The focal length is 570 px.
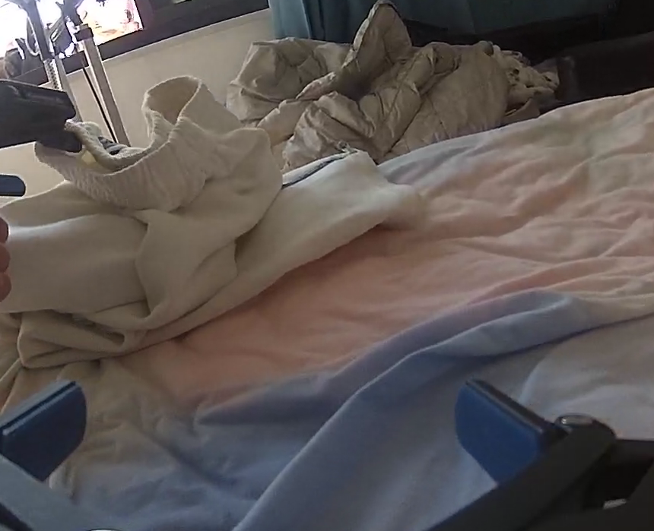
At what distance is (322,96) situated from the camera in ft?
3.94

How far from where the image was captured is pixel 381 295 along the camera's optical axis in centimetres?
39.7

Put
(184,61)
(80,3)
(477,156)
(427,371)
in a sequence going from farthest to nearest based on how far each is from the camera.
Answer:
(184,61)
(80,3)
(477,156)
(427,371)

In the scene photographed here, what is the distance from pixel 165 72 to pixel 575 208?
144.6 centimetres

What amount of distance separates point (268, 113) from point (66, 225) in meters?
0.89

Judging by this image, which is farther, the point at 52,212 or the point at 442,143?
the point at 442,143

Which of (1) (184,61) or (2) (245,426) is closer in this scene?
(2) (245,426)

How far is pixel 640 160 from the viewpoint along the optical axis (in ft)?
1.57

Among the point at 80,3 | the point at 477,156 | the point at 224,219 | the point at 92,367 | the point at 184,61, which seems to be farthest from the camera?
the point at 184,61

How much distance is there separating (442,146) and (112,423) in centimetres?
44.1

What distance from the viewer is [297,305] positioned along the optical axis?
0.41 meters

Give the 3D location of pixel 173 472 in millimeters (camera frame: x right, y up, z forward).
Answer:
(-79, -109, 276)

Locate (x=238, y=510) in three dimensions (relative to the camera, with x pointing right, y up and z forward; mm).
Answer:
(-39, -113, 244)

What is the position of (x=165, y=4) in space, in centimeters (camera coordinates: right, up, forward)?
(-49.6, 82.6, 160.5)

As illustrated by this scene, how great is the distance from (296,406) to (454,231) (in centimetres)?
23.4

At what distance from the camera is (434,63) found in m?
1.16

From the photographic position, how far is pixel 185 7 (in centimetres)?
159.1

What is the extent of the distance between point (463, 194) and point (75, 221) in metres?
0.34

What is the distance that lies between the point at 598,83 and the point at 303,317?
3.018ft

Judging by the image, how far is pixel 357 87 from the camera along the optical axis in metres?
1.20

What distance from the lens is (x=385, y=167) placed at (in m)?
0.58

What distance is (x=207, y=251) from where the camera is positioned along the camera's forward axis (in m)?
0.40

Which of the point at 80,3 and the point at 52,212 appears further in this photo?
the point at 80,3
